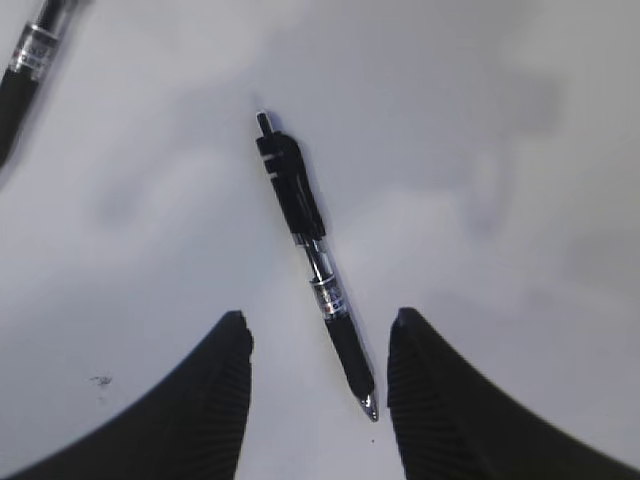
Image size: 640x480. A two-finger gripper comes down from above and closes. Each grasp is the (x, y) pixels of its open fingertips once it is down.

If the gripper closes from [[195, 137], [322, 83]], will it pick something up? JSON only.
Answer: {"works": false, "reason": "off_balance"}

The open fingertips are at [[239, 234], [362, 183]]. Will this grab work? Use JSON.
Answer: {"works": true}

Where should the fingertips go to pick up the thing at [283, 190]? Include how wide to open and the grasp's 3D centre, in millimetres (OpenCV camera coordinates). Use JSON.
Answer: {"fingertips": [[285, 286], [357, 260]], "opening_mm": 35, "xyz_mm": [0, 24, 220]}

